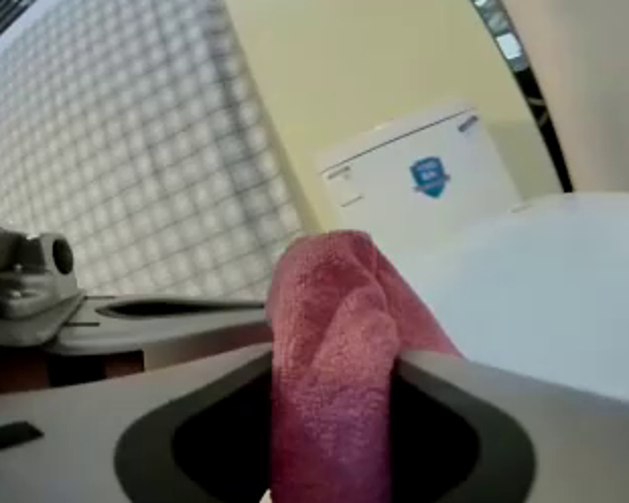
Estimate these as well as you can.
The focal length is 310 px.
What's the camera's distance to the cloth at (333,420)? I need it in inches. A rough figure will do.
4 inches
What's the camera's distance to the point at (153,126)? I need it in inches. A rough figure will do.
32 inches
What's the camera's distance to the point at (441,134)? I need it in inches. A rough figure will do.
19 inches
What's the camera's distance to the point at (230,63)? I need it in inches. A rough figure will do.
29 inches
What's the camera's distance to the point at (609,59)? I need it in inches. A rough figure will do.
15 inches
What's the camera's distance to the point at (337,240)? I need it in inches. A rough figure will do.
4 inches
